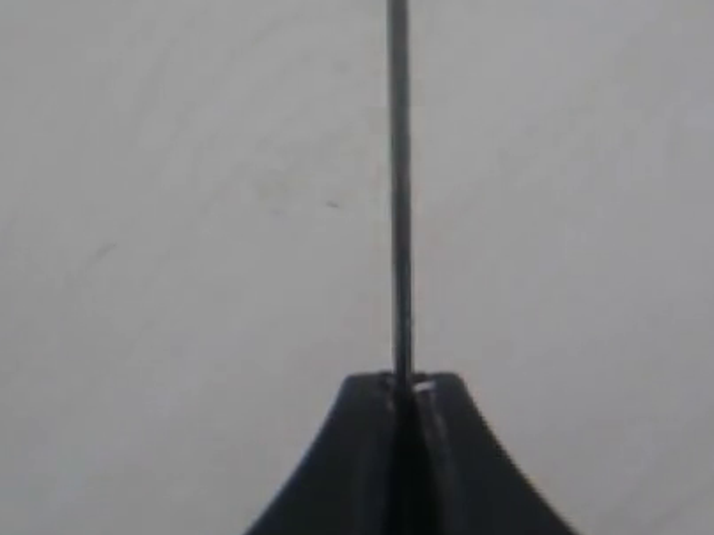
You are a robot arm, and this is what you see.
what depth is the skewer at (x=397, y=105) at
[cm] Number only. 19.8
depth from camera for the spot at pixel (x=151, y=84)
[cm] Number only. 20.0
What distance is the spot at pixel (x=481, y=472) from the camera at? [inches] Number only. 3.5
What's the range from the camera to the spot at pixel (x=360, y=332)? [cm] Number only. 20.7
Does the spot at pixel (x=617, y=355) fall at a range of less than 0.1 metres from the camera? no
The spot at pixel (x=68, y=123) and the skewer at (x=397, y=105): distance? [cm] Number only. 7.6
